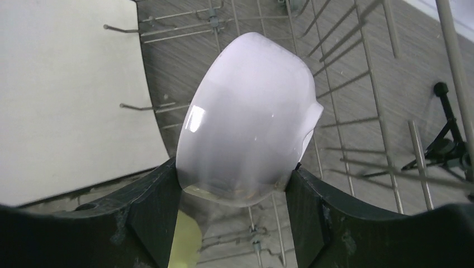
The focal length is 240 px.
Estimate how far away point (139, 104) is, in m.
0.297
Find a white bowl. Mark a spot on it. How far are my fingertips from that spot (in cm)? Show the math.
Where the fingertips would meet: pixel (233, 162), depth ≈ 14.9 cm
White bowl: pixel (246, 111), depth ≈ 11.0 cm
Ahead = object depth − fingertip depth = 11.0 − 14.9 = -3.9 cm
Right of the fingertips ≈ 0.7 cm
Down from the fingertips ≈ -2.7 cm
Distance = √(ahead² + right² + down²) = √((-3.9)² + 0.7² + (-2.7)²) = 4.8 cm
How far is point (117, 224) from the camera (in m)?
0.066
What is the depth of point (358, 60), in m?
0.362
